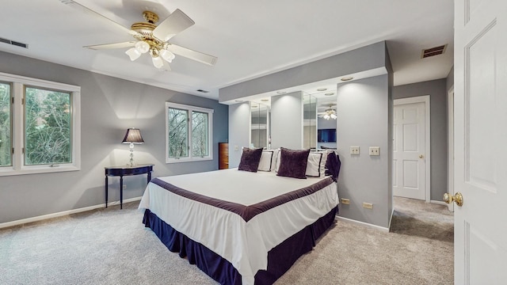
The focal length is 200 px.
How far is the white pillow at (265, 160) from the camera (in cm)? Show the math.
Endpoints: (267, 149), (264, 171)
Actual size ≈ 40.0 cm
Size in the image = √((267 − 264)² + (171 − 149)²) = 22 px
Distance = focal length × actual size ÷ size in the image = 200 × 40.0 ÷ 22 = 363.6 cm
